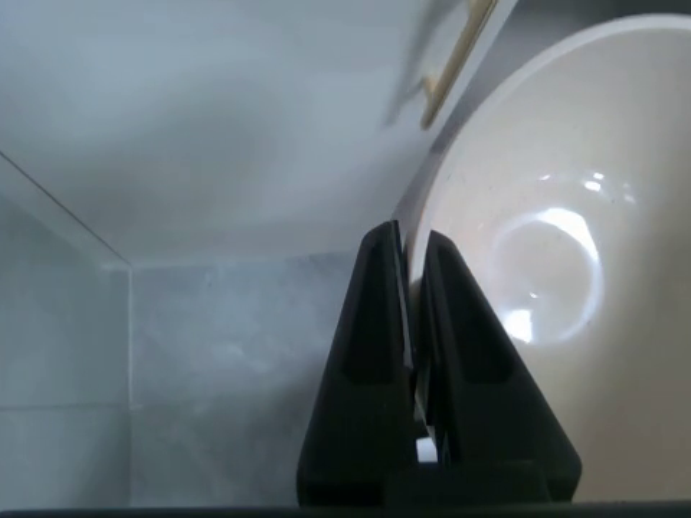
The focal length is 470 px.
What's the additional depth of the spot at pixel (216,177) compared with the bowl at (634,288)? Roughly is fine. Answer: 31 cm
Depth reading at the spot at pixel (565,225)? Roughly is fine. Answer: 16 cm
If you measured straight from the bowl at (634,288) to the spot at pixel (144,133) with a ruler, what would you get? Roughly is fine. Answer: 36 cm
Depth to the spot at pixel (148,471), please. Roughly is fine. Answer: 77 cm
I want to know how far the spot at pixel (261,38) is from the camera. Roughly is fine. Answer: 30 cm
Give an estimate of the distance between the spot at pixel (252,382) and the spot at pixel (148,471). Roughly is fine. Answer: 21 cm
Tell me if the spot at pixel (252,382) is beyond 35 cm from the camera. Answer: yes
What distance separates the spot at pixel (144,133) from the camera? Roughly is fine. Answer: 39 cm
